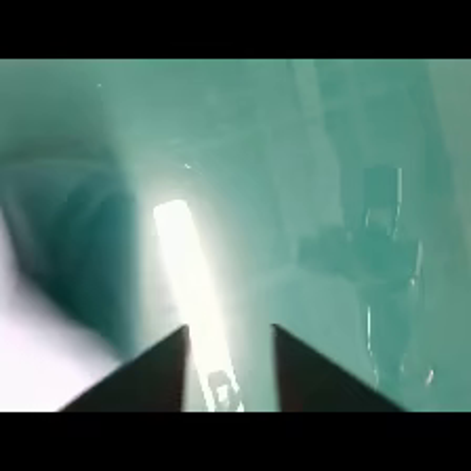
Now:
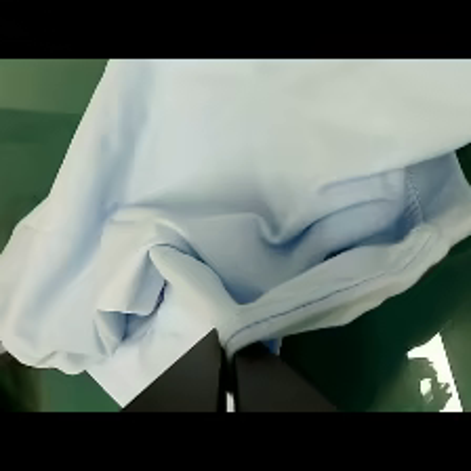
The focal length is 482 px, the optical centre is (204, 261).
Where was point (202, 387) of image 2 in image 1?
on the gripper
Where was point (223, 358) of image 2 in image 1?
on the gripper
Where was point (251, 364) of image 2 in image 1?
on the gripper
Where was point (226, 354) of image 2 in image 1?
on the gripper
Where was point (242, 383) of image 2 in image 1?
on the gripper
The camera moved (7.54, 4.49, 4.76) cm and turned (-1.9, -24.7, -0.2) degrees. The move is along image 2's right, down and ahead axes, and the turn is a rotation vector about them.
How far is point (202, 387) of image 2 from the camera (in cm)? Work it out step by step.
Match in image 1: it moves with the camera, so can't triangulate
Depth by eye ≈ 11.7 cm
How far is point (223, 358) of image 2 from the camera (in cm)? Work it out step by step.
Match in image 1: it moves with the camera, so can't triangulate
Depth by eye ≈ 13.9 cm
